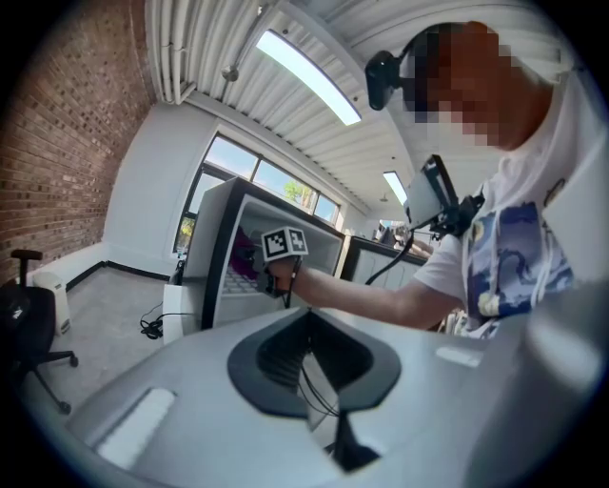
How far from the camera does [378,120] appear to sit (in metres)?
1.331

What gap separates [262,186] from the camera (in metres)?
2.588

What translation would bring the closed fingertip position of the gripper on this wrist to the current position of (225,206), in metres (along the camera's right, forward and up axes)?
(-0.138, 0.093, 0.107)

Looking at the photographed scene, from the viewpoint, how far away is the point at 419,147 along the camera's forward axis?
1431mm

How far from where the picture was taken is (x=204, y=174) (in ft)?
6.278

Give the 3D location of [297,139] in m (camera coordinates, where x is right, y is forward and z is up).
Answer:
(-0.184, 2.166, 1.748)

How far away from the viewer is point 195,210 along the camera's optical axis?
6.455 ft

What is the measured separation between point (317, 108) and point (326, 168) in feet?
4.853

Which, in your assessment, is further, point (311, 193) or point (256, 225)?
point (311, 193)

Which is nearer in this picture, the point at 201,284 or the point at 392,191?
the point at 201,284

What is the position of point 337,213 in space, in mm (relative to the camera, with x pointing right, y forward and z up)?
(840, 3992, 793)

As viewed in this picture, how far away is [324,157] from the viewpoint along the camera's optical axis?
2.498m

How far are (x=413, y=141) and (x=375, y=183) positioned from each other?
143.6 cm

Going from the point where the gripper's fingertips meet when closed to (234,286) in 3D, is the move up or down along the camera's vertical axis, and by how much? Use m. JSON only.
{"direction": "down", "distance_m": 0.054}

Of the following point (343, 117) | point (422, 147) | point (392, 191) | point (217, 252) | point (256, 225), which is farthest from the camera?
point (392, 191)

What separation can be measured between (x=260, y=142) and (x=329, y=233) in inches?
99.96

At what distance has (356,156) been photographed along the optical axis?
2188mm

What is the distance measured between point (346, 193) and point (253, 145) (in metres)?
2.465

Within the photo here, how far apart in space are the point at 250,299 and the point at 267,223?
297mm

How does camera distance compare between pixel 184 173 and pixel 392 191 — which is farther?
pixel 392 191

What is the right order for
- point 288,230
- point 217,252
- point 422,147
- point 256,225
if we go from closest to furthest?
point 217,252 < point 288,230 < point 256,225 < point 422,147

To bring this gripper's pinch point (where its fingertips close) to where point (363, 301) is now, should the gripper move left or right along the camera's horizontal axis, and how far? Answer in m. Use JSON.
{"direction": "right", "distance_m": 0.099}

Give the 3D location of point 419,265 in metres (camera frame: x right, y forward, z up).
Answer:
(0.400, 0.434, -0.089)

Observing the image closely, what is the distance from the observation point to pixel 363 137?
1.706m

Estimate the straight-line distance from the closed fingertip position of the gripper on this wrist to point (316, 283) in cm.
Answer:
18.9

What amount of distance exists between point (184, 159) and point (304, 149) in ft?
6.597

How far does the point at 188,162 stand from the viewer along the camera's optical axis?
159.0 cm
